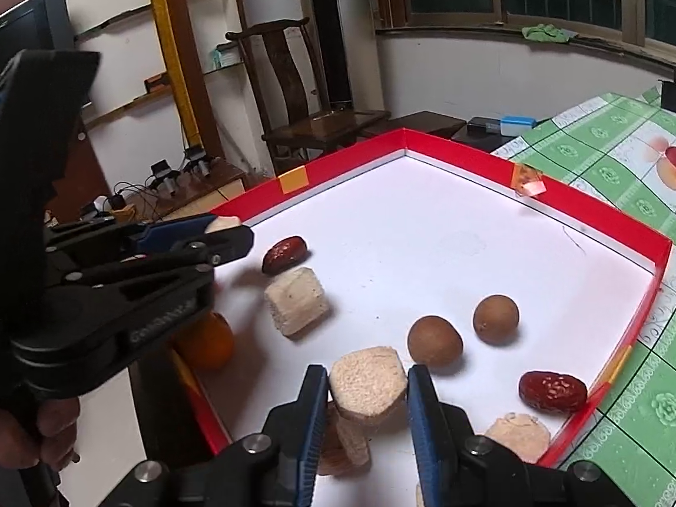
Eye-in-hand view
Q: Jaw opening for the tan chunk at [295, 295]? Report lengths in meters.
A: 0.028m
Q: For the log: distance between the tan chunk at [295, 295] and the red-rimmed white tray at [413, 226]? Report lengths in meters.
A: 0.108m
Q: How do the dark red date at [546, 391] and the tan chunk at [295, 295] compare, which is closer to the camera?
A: The dark red date
